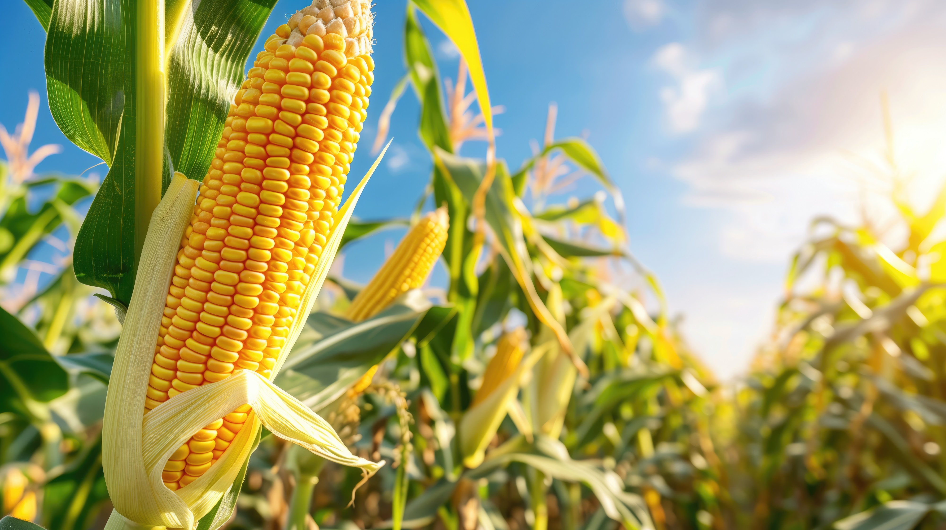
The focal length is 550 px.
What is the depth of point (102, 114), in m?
0.294
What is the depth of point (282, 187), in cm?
27.4
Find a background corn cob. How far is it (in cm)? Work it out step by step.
Position in the image: (400, 274)
Edge pixels: (349, 396), (444, 206)
Size in the image = √((444 - 349)² + (396 - 206)²) = 212 px
Real size ≈ 18.0 cm
Depth = focal length · real size / size in the image = 550 · 18.0 / 212 = 46.7 cm
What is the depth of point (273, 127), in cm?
27.4
